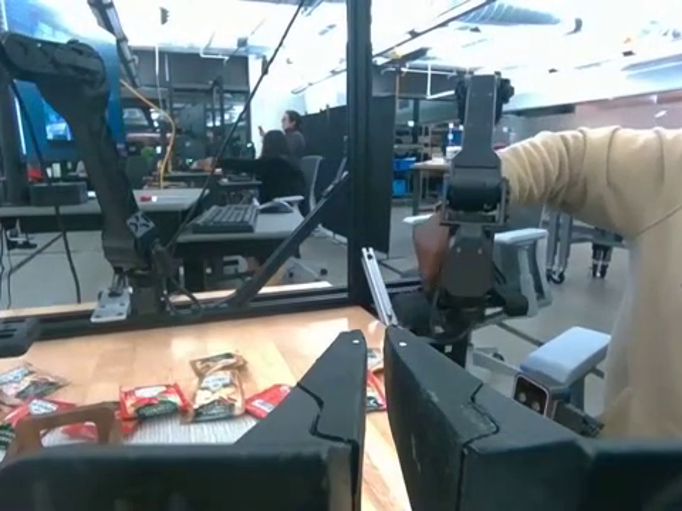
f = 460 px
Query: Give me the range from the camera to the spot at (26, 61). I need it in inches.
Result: Somewhere near 19.1 inches.
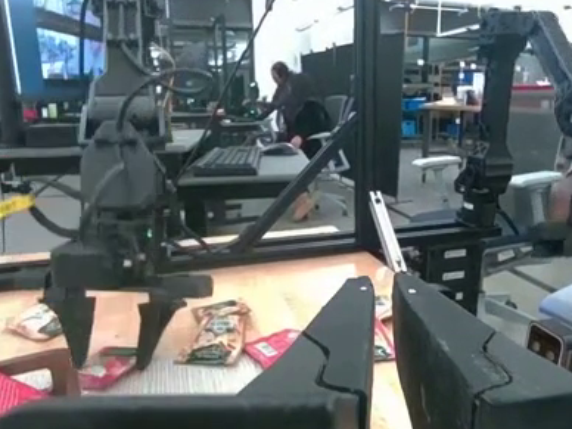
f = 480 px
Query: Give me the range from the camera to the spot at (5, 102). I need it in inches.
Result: Somewhere near 47.3 inches.
